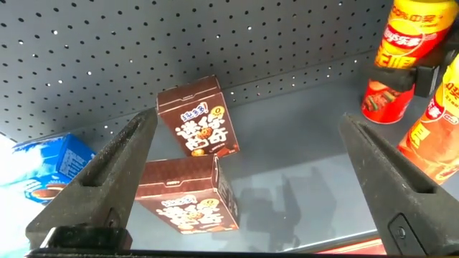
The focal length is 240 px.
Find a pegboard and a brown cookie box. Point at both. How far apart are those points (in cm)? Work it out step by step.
Pegboard: at (95, 53), depth ≈ 36.6 cm
Brown cookie box: at (191, 108), depth ≈ 32.7 cm
Gap across the image ≈ 18.3 cm
Depth gap = 36.6 - 32.7 = 3.9 cm
Distance = √(gap across the image² + depth gap²) = √(18.3² + 3.9²) = 18.7 cm
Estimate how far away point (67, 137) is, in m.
0.410
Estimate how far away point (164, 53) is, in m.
0.391
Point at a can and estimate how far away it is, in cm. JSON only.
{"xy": [421, 18], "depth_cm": 28.8}
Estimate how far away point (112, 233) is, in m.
0.065
